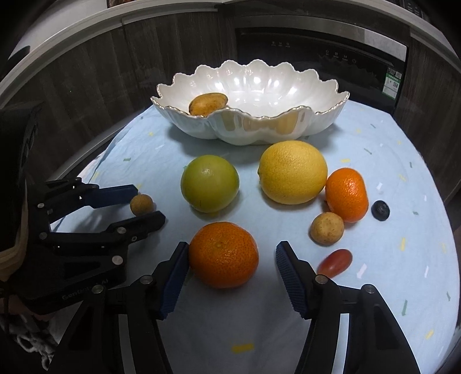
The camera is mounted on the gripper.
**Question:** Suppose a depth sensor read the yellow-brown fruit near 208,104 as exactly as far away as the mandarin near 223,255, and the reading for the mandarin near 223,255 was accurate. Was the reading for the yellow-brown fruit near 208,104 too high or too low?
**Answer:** too low

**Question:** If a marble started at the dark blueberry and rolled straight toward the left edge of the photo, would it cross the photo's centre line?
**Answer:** yes

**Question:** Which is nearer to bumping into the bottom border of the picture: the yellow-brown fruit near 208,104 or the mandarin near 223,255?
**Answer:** the mandarin

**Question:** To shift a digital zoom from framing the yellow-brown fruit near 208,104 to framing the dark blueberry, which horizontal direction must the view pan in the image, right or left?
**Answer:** right

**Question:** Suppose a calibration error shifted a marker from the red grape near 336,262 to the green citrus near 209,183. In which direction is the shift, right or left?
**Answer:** left

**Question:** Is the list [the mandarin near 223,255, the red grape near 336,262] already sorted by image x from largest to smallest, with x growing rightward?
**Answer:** no

